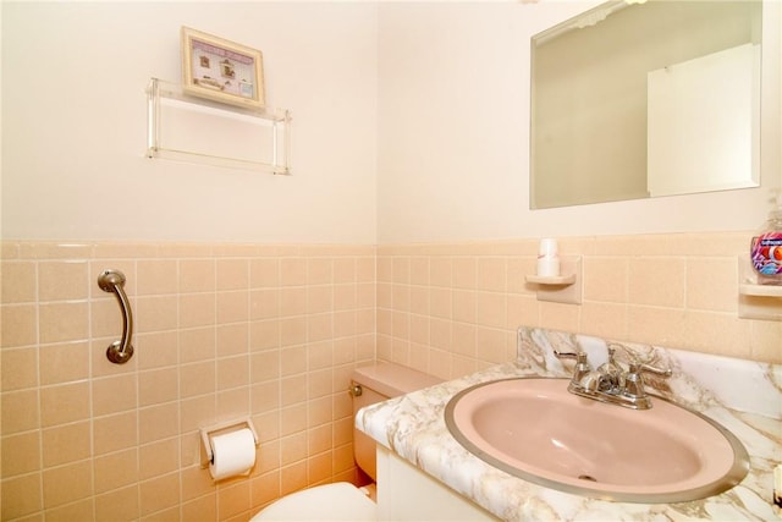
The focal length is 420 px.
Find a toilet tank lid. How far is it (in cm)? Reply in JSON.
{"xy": [392, 379], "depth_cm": 113.3}
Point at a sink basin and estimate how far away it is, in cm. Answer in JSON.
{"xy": [596, 441], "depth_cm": 70.9}
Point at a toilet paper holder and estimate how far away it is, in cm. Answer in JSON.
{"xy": [220, 430], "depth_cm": 103.6}
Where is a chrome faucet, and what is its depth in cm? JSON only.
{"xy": [611, 380], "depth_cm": 73.7}
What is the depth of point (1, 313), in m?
0.81
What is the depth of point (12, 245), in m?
0.82
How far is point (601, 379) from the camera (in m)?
0.74
